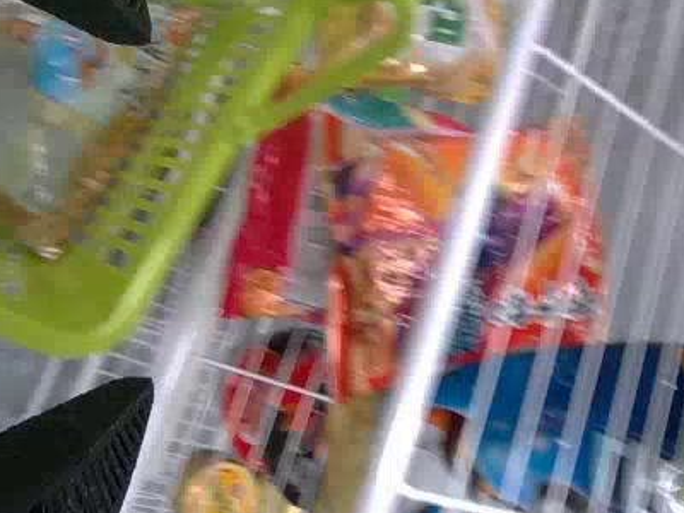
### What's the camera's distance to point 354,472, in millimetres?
453mm.

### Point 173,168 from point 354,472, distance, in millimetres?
231mm.

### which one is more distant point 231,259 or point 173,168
Point 231,259.

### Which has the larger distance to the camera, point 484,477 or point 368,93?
Point 368,93.

